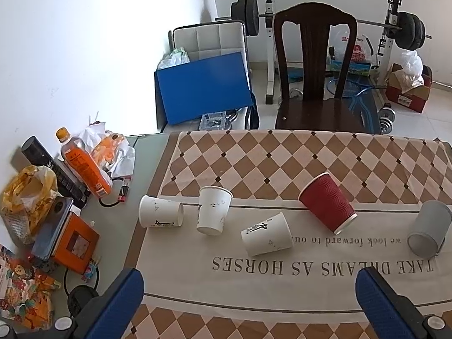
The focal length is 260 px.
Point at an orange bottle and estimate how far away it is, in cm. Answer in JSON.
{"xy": [74, 153], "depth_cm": 50.2}
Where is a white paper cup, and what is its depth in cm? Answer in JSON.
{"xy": [213, 198], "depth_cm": 53.3}
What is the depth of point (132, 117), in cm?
97.1
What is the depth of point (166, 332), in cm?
43.6
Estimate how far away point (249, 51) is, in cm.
217.5
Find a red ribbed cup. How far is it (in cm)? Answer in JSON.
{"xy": [322, 195], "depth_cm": 50.0}
